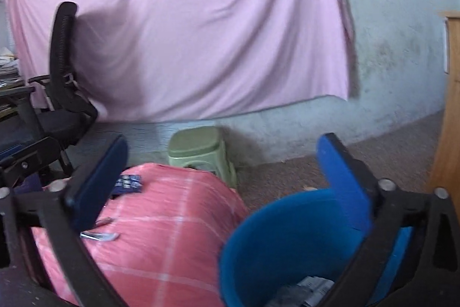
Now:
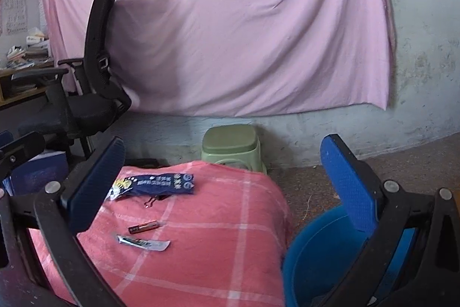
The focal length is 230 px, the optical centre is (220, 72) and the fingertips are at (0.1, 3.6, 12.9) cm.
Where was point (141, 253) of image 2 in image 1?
[95, 244]
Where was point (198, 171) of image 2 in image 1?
[147, 172]
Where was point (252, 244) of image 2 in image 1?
[184, 234]
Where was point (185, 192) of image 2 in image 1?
[133, 191]
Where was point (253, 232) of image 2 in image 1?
[188, 223]
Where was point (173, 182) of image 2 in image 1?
[123, 182]
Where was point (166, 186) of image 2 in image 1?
[117, 186]
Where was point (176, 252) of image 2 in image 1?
[122, 242]
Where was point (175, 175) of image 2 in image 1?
[125, 176]
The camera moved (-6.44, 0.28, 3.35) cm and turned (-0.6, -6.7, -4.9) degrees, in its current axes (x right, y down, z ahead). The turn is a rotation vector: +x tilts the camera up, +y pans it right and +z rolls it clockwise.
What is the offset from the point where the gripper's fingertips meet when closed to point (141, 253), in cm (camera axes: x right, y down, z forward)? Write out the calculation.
Match in image 1: (95, 244)
Lens distortion: too large to triangulate
Depth ≈ 17.9 cm
Right of the camera ≈ -8.6 cm
Down from the camera ≈ 19.6 cm
Offset = (right, down, depth) - fingertips = (-8.6, 19.6, 17.9) - (0.1, 3.6, 12.9) = (-8.7, 16.0, 5.0) cm
Between the fingers? no
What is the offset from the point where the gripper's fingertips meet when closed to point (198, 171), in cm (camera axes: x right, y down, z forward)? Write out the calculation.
Match in image 1: (147, 172)
Lens distortion: too large to triangulate
Depth ≈ 33.9 cm
Right of the camera ≈ -3.4 cm
Down from the camera ≈ 15.8 cm
Offset = (right, down, depth) - fingertips = (-3.4, 15.8, 33.9) - (0.1, 3.6, 12.9) = (-3.5, 12.2, 21.0) cm
Between the fingers? no
